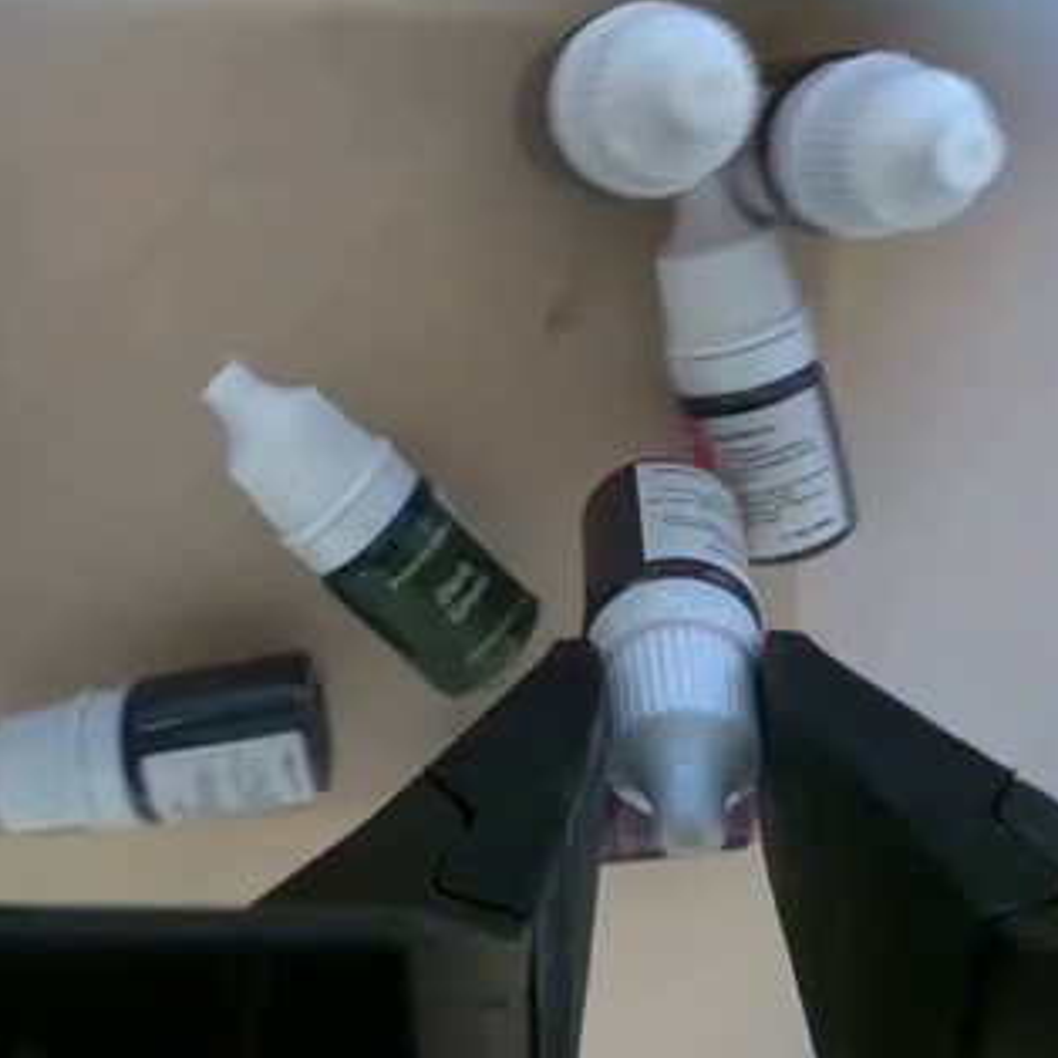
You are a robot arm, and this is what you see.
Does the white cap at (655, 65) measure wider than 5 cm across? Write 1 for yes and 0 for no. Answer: 0
